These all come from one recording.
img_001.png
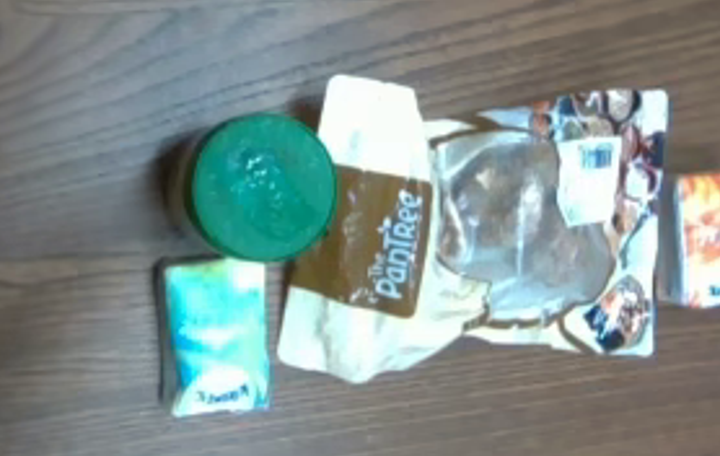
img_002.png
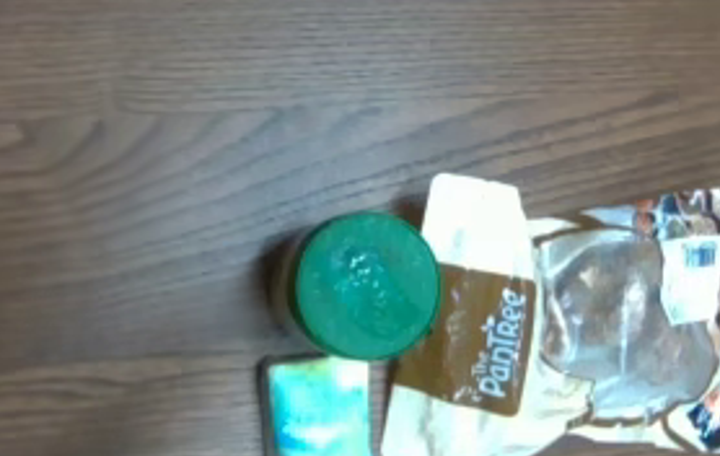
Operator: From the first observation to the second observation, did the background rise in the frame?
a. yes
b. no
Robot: b.
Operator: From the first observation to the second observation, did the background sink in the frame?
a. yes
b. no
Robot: a.
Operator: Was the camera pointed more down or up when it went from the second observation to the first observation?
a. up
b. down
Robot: b.
